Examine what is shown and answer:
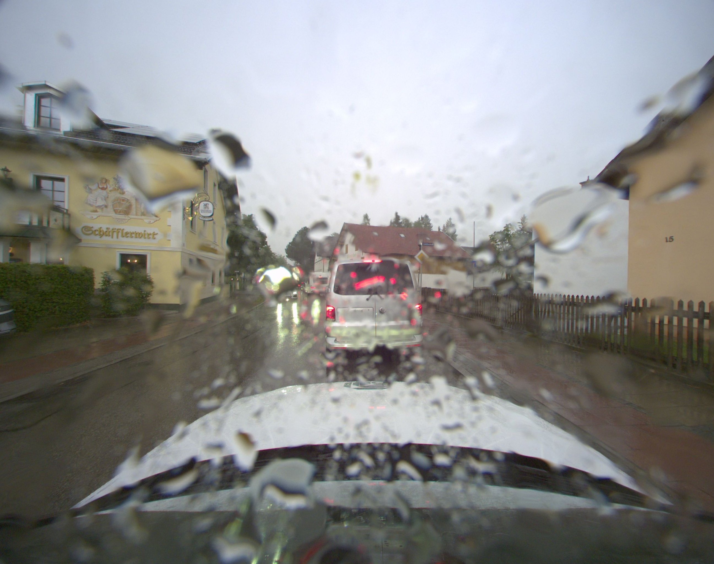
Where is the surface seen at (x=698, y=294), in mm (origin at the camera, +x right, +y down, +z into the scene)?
(7155, 291, 5673)

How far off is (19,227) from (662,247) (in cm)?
1955

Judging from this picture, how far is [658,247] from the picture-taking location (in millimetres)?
6309

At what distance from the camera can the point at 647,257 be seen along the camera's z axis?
6489mm

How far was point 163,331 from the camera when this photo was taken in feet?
39.3

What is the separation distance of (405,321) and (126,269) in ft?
35.9

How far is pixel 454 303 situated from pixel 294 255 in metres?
68.3

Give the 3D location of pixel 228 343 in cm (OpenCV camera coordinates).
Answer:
(-348, 161, 695)

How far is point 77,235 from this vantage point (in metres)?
11.1

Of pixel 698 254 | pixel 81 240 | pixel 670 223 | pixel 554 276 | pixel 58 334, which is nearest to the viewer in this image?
pixel 698 254

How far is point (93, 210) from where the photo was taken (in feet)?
36.9

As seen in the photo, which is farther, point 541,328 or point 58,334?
point 58,334

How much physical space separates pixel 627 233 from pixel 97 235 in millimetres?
18529

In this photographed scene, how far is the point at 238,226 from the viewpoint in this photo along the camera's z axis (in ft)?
91.5

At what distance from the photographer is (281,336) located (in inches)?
303

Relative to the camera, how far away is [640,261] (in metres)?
6.63

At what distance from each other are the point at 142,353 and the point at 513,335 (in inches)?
352

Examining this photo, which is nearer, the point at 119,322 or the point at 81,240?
the point at 119,322

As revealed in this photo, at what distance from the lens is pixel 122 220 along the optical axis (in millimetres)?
11528

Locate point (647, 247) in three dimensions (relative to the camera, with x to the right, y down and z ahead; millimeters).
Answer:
(6936, -789, 6495)

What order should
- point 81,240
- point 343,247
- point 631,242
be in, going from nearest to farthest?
point 631,242, point 81,240, point 343,247

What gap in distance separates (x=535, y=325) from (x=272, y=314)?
34.5 feet

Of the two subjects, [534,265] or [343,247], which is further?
[343,247]
